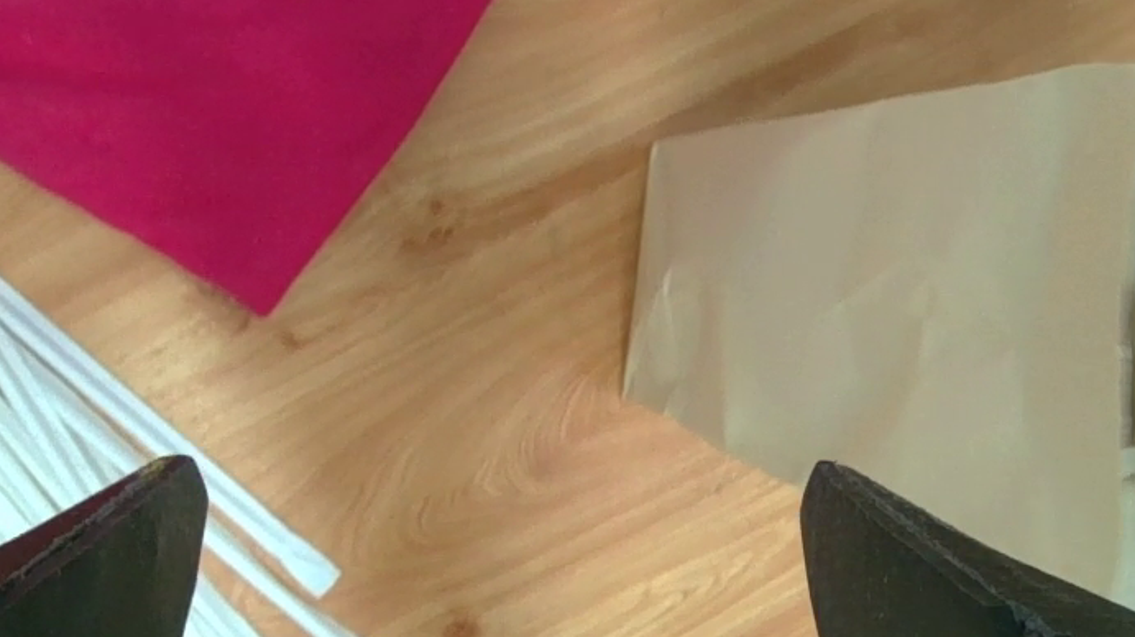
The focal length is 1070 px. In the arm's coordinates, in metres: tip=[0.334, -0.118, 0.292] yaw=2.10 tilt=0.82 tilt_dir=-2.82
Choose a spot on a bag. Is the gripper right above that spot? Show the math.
Bag: pixel (905, 248)
Spot straight below the gripper: (360, 342)
Error right in the picture ≈ 0.120 m
Error up in the picture ≈ 0.035 m
Picture right, in the arm's axes = (cos(yaw), sin(yaw)) = (cos(2.10), sin(2.10)) = (-0.505, 0.863)
Picture up, in the arm's axes = (-sin(yaw), cos(yaw)) = (-0.863, -0.505)
Move = error right × picture right + error up × picture up = 0.120 × (-0.505, 0.863) + 0.035 × (-0.863, -0.505) = (-0.091, 0.086) m
Goal = tip + move = (0.334, -0.118) + (-0.091, 0.086) = (0.243, -0.032) m
Distance to move = √((-0.091)² + 0.086²) = 0.125 m
Lined up (within 0.02 m)? 0.125 ≥ 0.02, so no
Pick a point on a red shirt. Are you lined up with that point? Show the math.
Red shirt: pixel (189, 59)
Spot straight below the gripper: (360, 342)
Error right in the picture ≈ -0.062 m
Error up in the picture ≈ 0.104 m
Picture right, in the arm's axes = (cos(yaw), sin(yaw)) = (cos(2.10), sin(2.10)) = (-0.505, 0.863)
Picture up, in the arm's axes = (-sin(yaw), cos(yaw)) = (-0.863, -0.505)
Move = error right × picture right + error up × picture up = -0.062 × (-0.505, 0.863) + 0.104 × (-0.863, -0.505) = (-0.058, -0.106) m
Goal = tip + move = (0.334, -0.118) + (-0.058, -0.106) = (0.276, -0.224) m
Distance to move = √((-0.058)² + (-0.106)²) = 0.121 m
Lined up (within 0.02 m)? 0.121 ≥ 0.02, so no
